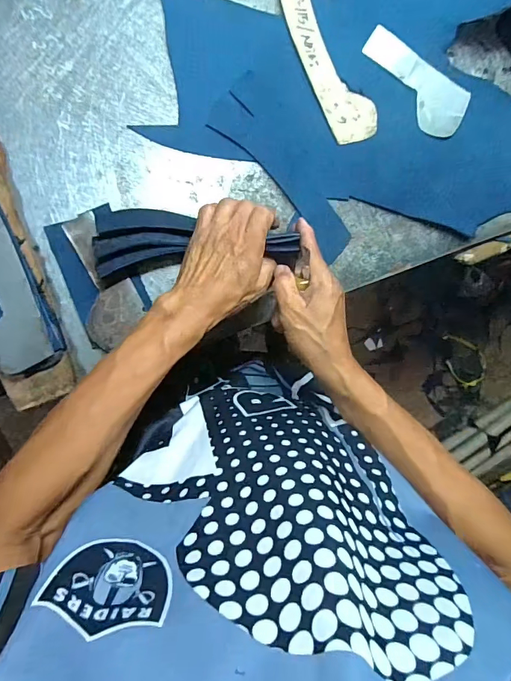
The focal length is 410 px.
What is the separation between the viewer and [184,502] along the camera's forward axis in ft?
1.036

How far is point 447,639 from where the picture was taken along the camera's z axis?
0.709 ft

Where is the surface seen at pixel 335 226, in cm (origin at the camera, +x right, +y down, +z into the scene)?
(9.4, -13.4, 46.9)

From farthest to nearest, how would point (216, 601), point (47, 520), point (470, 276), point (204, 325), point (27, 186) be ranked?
point (470, 276), point (27, 186), point (204, 325), point (47, 520), point (216, 601)

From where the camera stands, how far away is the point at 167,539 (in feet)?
0.934

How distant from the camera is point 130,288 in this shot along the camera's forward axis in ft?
1.472

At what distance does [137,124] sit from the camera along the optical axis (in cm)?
43.5

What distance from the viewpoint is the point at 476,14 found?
1.367ft

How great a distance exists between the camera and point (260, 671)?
0.639 ft

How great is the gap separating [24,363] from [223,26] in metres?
0.420

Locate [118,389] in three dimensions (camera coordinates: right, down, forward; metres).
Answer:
(-0.114, 0.040, 0.352)

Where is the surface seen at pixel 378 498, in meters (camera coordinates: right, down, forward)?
(0.096, 0.122, 0.330)

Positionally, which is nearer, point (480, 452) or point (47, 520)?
point (47, 520)

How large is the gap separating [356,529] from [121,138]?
43.1 centimetres

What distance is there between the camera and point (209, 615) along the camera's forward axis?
0.730ft

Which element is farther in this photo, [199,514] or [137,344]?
[137,344]

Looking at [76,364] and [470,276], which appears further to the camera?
[470,276]

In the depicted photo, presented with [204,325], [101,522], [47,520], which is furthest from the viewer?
[204,325]

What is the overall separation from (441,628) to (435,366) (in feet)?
4.580

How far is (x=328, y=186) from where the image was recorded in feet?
1.516

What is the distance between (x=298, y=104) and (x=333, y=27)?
0.326 feet

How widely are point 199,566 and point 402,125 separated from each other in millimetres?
480

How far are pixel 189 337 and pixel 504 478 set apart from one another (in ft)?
5.030
